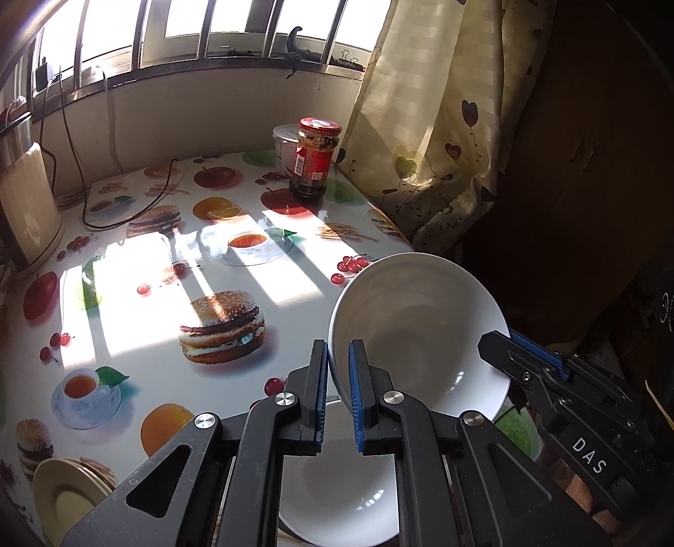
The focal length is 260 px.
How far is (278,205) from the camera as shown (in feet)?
1.329

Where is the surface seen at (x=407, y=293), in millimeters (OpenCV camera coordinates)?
(45, 7, 156)

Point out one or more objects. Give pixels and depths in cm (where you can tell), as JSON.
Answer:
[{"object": "white bowl", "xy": [421, 333], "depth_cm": 16.0}, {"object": "white tub", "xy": [287, 143], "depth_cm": 40.4}, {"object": "cream plate", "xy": [68, 497]}, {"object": "red-lidded jar", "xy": [314, 158], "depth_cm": 36.9}, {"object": "curtain", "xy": [442, 126], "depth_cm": 52.3}, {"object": "table", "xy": [127, 295], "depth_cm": 23.5}]

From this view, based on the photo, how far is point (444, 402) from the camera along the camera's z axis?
0.468 ft

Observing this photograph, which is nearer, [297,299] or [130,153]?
[297,299]

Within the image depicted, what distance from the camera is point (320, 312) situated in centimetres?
29.3

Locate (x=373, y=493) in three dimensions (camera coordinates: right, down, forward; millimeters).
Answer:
(35, 190, 174)

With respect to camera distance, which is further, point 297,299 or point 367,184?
point 367,184

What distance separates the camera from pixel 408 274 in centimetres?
15.2

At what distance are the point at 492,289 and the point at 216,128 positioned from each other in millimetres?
1062

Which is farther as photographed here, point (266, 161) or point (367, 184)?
point (367, 184)

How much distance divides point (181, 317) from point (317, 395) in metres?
0.226

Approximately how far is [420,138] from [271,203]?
0.330 metres

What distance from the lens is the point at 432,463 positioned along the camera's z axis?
5.0cm

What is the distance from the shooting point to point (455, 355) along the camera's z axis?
0.153 m

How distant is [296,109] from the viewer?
50.5 centimetres

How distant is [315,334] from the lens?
0.273m

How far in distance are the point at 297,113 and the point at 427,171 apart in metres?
0.336
